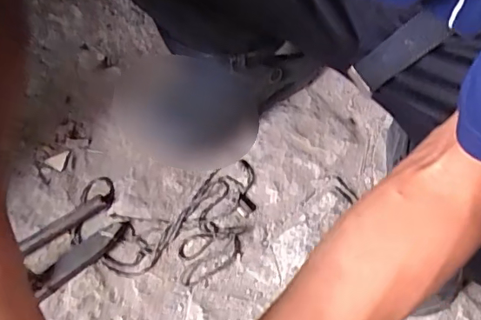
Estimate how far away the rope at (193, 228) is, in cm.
69.9
